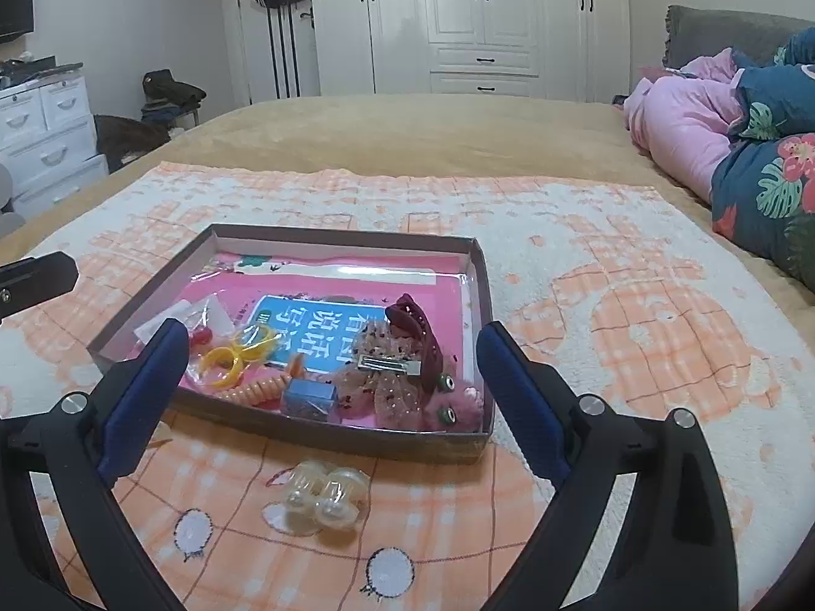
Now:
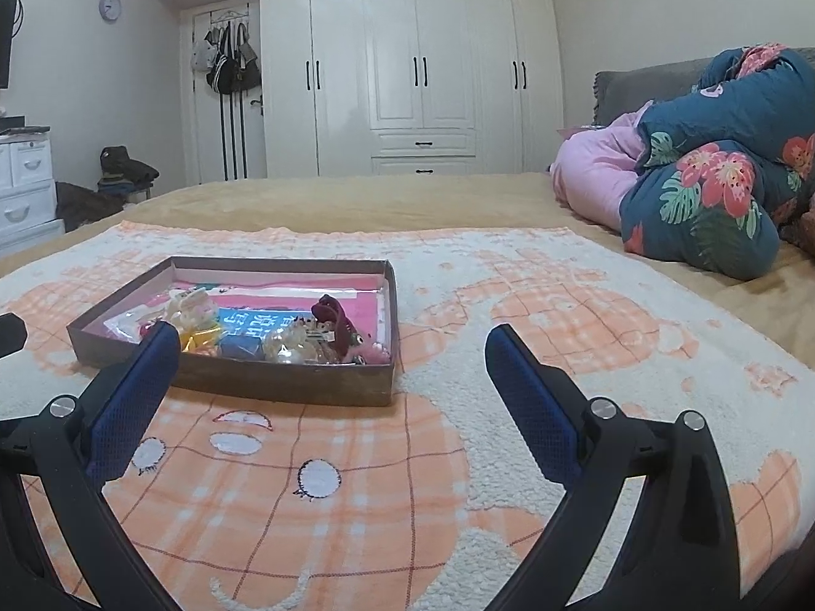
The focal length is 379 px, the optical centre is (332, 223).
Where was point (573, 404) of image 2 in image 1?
on the gripper
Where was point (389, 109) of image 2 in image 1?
[448, 23]
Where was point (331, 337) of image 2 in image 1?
[413, 369]
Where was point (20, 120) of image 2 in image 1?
[50, 61]
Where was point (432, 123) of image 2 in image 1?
[494, 39]
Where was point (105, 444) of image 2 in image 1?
on the gripper
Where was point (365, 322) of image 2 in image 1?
[447, 325]
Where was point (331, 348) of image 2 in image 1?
[412, 385]
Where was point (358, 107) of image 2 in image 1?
[415, 19]
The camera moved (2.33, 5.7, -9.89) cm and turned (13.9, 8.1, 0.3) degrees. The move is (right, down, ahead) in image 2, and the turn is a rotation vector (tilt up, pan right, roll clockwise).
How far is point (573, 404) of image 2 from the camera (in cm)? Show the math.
Same point in image 1: it moves with the camera, so can't triangulate
Depth by eye ≈ 6.4 cm
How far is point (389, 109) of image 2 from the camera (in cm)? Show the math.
Same point in image 1: (448, 23)
Lens distortion: too large to triangulate
Depth by eye ≈ 267.0 cm
